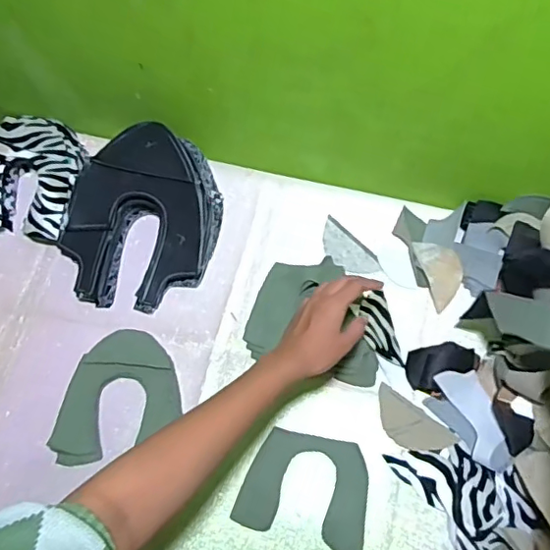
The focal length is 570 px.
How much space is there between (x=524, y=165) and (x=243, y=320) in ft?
1.319

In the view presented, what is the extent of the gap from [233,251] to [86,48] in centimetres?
32.2

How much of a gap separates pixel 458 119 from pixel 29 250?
23.49 inches

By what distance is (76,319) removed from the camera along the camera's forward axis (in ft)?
2.510

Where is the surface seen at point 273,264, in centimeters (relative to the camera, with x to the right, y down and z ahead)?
(-0.2, -1.4, 79.0)

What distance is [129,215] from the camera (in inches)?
31.65

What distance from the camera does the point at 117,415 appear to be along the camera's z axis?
714 mm

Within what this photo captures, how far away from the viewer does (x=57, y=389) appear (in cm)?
72.7

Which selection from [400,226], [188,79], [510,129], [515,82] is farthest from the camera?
[400,226]

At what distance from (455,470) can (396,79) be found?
45.3cm

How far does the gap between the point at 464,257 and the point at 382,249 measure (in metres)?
0.109

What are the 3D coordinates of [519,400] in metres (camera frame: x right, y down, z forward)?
(0.285, 0.147, 0.655)

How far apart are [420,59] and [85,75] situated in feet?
1.519

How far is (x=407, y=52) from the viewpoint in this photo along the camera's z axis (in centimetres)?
58.0

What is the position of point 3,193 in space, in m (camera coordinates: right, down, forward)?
(-0.386, -0.115, 0.818)

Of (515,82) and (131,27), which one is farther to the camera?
(131,27)

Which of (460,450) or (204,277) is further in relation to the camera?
(204,277)

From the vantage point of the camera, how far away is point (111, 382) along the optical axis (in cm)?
73.1

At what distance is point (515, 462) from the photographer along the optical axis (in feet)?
2.153

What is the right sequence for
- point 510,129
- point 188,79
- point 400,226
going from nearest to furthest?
point 510,129, point 188,79, point 400,226

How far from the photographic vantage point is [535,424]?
643 mm

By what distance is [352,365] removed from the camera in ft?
2.347

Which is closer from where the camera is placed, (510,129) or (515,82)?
(515,82)
